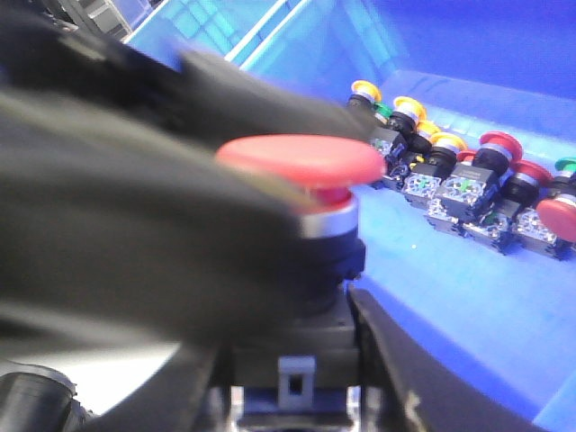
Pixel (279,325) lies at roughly 9.1 centimetres from the camera.
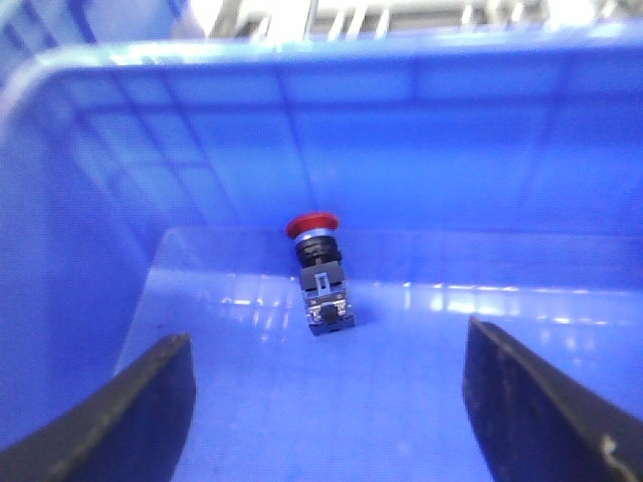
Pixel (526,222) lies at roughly 34.0 centimetres from the camera.
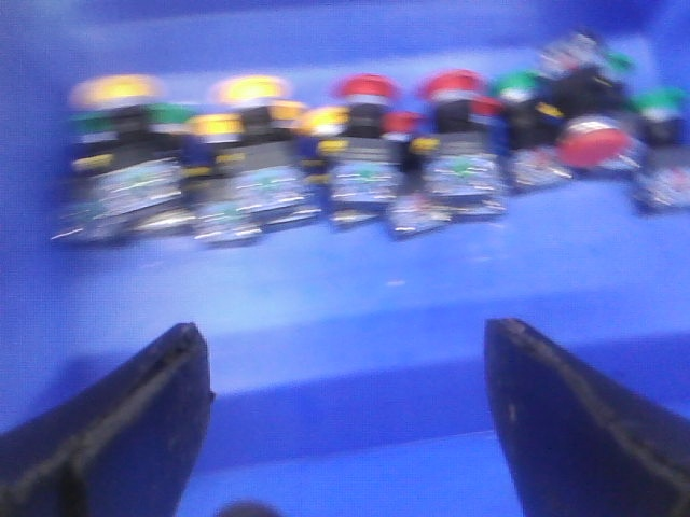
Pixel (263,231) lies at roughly 33.6 centimetres from the camera.
